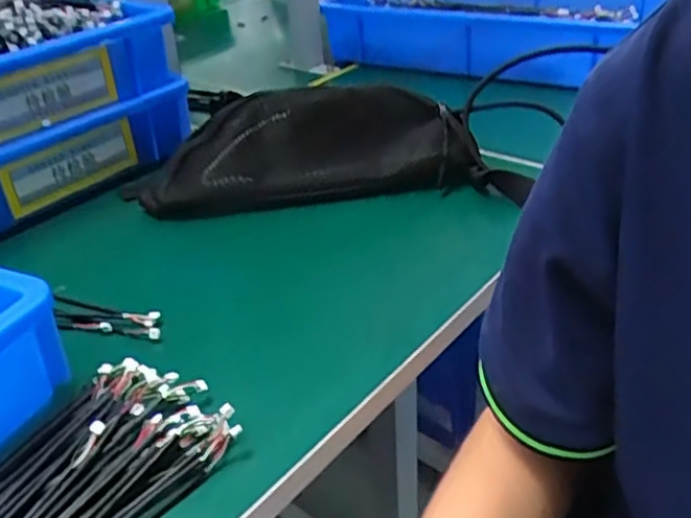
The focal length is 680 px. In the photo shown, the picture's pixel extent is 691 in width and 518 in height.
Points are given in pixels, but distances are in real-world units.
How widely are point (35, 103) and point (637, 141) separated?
0.503m

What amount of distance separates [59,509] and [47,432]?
58mm

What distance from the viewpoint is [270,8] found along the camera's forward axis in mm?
1104

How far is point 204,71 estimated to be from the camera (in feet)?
3.446

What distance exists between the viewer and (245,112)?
1.989 feet

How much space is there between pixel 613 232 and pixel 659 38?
0.071 m

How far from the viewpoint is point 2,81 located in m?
0.504

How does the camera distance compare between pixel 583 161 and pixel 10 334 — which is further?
pixel 10 334

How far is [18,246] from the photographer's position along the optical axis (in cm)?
56.2

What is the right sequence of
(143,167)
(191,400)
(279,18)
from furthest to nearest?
(279,18) → (143,167) → (191,400)

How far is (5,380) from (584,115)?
1.036 feet

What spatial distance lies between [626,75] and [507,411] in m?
0.169

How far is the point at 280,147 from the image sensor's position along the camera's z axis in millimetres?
623

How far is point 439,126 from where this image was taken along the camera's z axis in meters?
0.590

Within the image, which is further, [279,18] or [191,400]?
[279,18]

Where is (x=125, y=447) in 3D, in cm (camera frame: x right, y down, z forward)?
(-11.5, 9.9, 35.7)

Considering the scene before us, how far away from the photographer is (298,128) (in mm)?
585

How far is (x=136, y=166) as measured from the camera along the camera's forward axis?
0.658 metres

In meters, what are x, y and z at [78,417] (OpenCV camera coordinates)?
(-0.150, 0.089, 0.382)

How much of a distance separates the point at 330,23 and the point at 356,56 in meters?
0.096

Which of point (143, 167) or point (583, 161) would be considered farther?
point (143, 167)

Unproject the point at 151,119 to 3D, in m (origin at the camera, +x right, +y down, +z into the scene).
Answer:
(-0.196, -0.140, 0.685)

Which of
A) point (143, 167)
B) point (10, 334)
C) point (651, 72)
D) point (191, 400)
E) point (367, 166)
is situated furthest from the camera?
point (143, 167)
